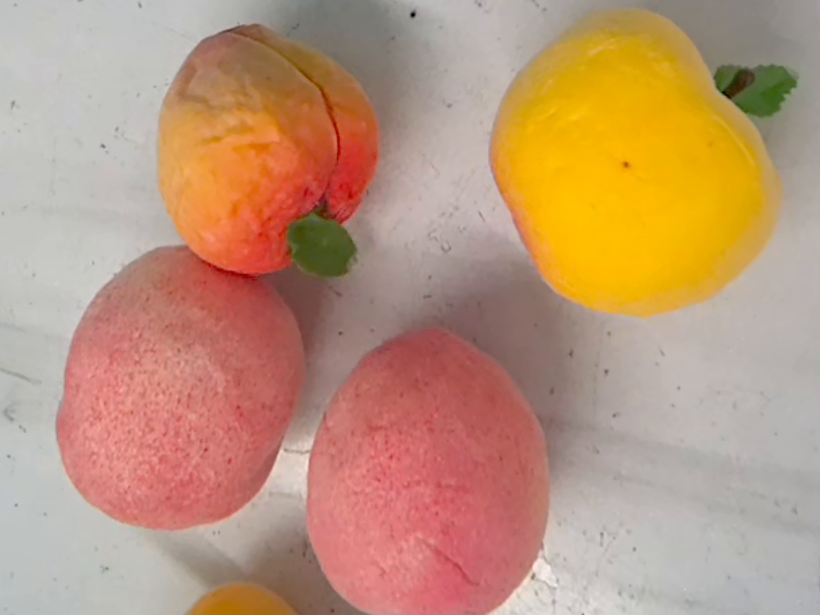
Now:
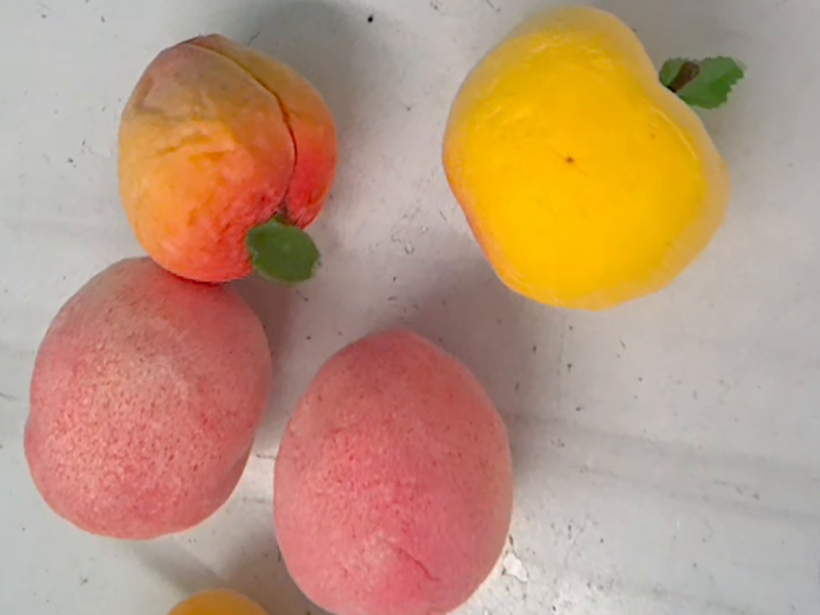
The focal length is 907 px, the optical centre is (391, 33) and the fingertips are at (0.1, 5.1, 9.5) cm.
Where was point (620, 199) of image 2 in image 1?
[674, 206]
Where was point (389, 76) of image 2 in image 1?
[430, 72]
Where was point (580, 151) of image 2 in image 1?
[636, 156]
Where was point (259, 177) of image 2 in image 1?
[303, 170]
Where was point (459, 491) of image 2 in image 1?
[498, 494]
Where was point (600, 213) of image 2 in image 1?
[654, 219]
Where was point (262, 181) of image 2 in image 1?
[305, 174]
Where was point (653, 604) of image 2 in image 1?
out of view
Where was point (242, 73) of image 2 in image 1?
[285, 64]
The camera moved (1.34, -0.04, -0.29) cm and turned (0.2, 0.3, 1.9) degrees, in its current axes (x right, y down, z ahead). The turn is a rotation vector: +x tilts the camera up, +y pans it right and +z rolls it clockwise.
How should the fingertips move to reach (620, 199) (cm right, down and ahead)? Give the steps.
In image 1: (674, 206)
Lens distortion: small
Without the rotation = (674, 206) rotated by (-0.2, -0.3, -1.9) degrees = (675, 200)
Parallax in x = 675 - 620 = 55 px
Pixels from centre = 675 - 391 = 284 px
Depth = (focal length * move right - pixels from centre * move ahead) / parallax = (907 * 1.34 - 284 * (-0.29)) / 55 = (1215.38 - (-82.36)) / 55 = 1297.74 / 55 = 23.6 cm
Right of the camera ≈ 6.0 cm
Down from the camera ≈ 4.0 cm
Offset = (right, down, depth) - fingertips = (6.0, 4.0, 23.6) - (0.1, 5.1, 9.5) = (5.9, -1.1, 14.1) cm
Between the fingers? no
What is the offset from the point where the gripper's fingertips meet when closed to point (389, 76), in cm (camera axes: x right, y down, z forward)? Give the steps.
In image 1: (430, 72)
Lens distortion: small
Without the rotation = (430, 72) rotated by (-0.2, -0.3, -1.9) degrees = (427, 74)
Parallax in x = 427 - 389 = 38 px
Pixels from centre = 427 - 391 = 36 px
Depth = (focal length * move right - pixels from centre * move ahead) / parallax = (907 * 1.34 - 36 * (-0.29)) / 38 = (1215.38 - (-10.44)) / 38 = 1225.82 / 38 = 32.3 cm
Right of the camera = (x - centre x) * depth / focal length = (389 - 391) * 32.3 / 907 = -0.1 cm
Down from the camera = (y - centre y) * depth / focal length = (76 - 33) * 32.3 / 907 = 1.5 cm
Offset = (right, down, depth) - fingertips = (-0.1, 1.5, 32.3) - (0.1, 5.1, 9.5) = (-0.2, -3.6, 22.8) cm
Between the fingers? no
